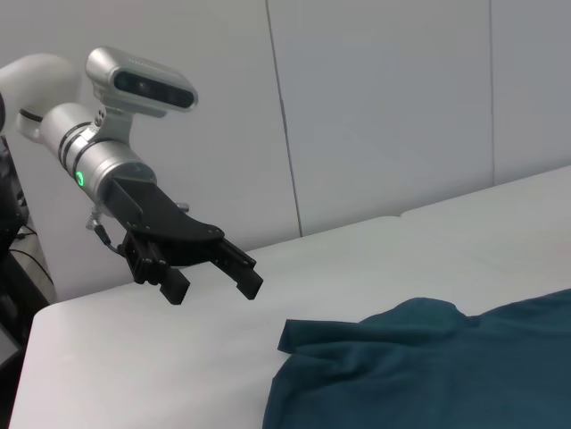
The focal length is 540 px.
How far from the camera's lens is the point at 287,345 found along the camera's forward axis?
23.28 inches

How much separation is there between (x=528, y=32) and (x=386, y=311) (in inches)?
21.80

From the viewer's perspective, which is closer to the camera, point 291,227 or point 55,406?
point 55,406

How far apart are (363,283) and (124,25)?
0.464m

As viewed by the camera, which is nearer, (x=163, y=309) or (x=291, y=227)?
(x=163, y=309)

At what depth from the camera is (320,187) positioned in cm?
89.2

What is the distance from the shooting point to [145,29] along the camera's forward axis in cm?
72.7

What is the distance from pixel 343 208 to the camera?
0.921m

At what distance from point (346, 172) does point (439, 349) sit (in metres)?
0.406

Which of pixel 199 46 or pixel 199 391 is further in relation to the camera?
pixel 199 46

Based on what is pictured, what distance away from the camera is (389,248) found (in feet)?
2.668

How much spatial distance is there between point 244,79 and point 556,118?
1.882 ft

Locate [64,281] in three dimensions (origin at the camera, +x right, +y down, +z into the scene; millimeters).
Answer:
(-341, 99, 822)

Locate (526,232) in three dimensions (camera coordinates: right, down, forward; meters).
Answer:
(0.344, 0.025, 0.796)

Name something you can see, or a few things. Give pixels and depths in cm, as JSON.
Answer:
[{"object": "shirt", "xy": [428, 376], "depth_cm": 51.3}]

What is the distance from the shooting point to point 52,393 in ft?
1.928

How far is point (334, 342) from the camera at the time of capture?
57.3 cm

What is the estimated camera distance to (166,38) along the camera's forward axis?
0.738m
